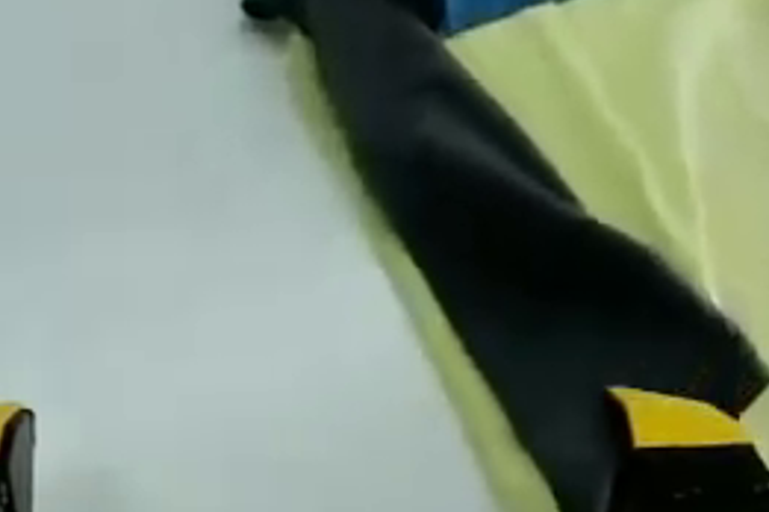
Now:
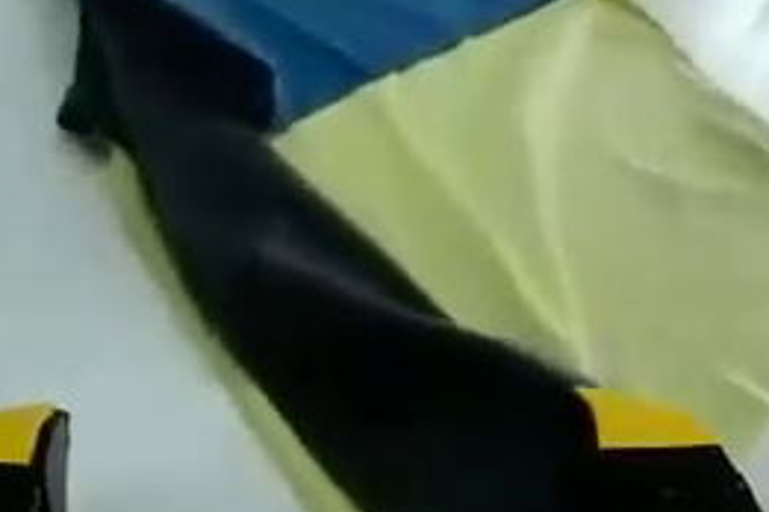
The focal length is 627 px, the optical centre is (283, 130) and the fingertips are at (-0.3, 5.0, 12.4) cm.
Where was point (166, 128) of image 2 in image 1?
[345, 19]
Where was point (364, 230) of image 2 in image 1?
[523, 131]
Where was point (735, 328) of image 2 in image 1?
out of view
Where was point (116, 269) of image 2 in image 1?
[291, 146]
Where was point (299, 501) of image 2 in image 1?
[439, 380]
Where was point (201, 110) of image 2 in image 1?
[378, 6]
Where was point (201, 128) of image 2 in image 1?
[378, 22]
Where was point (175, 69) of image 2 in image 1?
out of view
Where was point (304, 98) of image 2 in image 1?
[473, 10]
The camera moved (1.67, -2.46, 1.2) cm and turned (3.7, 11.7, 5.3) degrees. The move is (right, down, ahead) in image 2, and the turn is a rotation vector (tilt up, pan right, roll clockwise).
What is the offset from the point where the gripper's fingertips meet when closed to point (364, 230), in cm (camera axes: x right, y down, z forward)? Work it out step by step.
In image 1: (523, 131)
Lens distortion: small
Without the rotation = (523, 131) rotated by (-3.7, -11.7, -5.3) degrees = (386, 155)
Parallax in y = 155 − 230 = -75 px
Pixels from centre = 155 − 130 = 25 px
Depth = (focal length × move down − pixels from centre × move ahead) ÷ parallax = (627 × (-2.46) − 25 × 1.2) ÷ (-75) = (-1542.42 − 30) ÷ (-75) = -1572.42 ÷ (-75) = 21.0 cm
Right of the camera = (x − centre x) × depth ÷ focal length = (364 − 283) × 21.0 ÷ 627 = 2.7 cm
Down from the camera = (y − centre y) × depth ÷ focal length = (230 − 130) × 21.0 ÷ 627 = 3.3 cm
Offset = (right, down, depth) − fingertips = (2.7, 3.3, 21.0) − (-0.3, 5.0, 12.4) = (3.0, -1.7, 8.6) cm
Would closing now pinch that exact spot? no
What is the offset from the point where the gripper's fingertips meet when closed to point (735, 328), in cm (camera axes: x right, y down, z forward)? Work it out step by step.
In image 1: out of view, so can't triangulate
Estimated depth ≈ 20.4 cm
Right of the camera ≈ 19.1 cm
Down from the camera ≈ 8.4 cm
Offset = (right, down, depth) − fingertips = (19.1, 8.4, 20.4) − (-0.3, 5.0, 12.4) = (19.4, 3.4, 8.0) cm
Would closing now pinch that exact spot? no
